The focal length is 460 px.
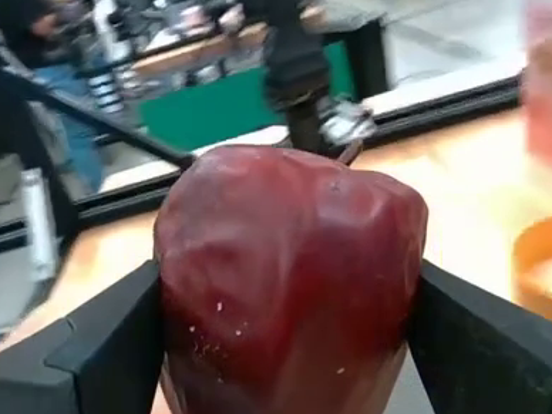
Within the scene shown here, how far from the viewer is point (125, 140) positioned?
597mm

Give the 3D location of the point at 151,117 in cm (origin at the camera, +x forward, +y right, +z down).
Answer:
(189.2, -52.4, -37.5)

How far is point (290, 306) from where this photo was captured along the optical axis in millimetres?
77

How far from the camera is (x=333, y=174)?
3.32 inches

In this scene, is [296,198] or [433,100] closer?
[296,198]

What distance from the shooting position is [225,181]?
0.279 ft

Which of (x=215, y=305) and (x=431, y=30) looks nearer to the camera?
(x=215, y=305)

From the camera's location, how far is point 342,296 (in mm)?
80

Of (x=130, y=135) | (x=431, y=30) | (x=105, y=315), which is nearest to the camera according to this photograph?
(x=105, y=315)

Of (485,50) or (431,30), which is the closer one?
(485,50)

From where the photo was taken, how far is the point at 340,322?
8.2cm

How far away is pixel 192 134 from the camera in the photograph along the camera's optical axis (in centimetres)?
192.1

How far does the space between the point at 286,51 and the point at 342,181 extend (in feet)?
1.686

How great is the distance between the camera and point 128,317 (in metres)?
0.075

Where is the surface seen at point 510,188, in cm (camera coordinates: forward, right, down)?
(48.3, 23.4, -1.9)

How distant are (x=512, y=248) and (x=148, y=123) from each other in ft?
5.935

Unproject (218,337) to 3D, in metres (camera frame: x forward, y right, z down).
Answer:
(0.082, -0.010, 0.023)

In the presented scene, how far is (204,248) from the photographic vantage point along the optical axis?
0.083m

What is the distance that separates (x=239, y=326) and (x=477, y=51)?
364.2 cm

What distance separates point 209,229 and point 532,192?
0.463 m

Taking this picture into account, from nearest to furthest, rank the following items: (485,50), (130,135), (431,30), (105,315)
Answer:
(105,315), (130,135), (485,50), (431,30)
